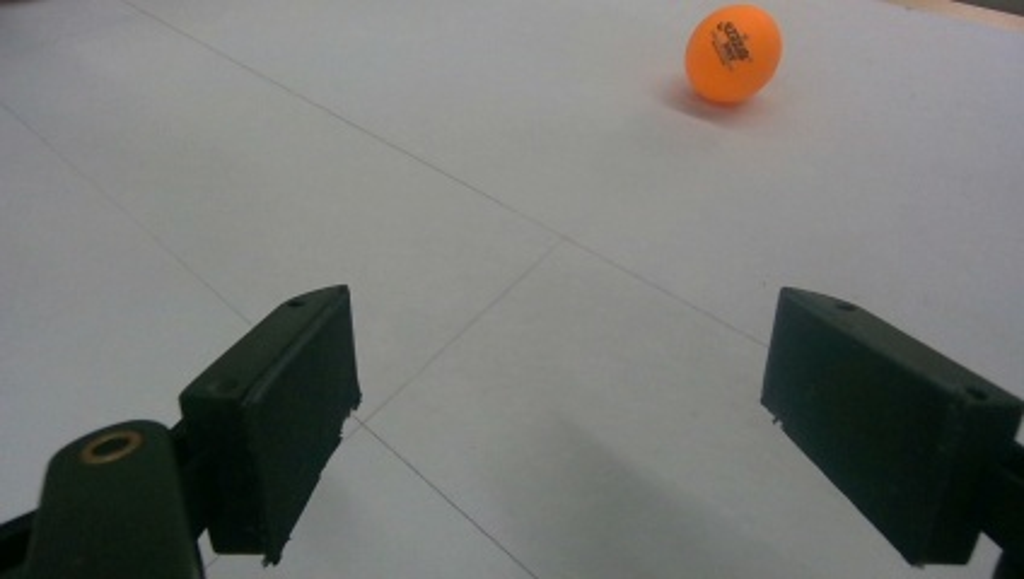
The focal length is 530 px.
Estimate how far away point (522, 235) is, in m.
0.187
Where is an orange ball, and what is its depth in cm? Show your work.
Position in the image: (735, 49)
Edge pixels: (687, 54), (781, 54)
Apparent size = 781 - 687 = 94 px
Real size ≈ 3.8 cm
Depth = focal length · real size / apparent size = 530 · 3.8 / 94 = 21.4 cm
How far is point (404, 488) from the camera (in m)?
0.128
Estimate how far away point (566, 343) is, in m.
0.157
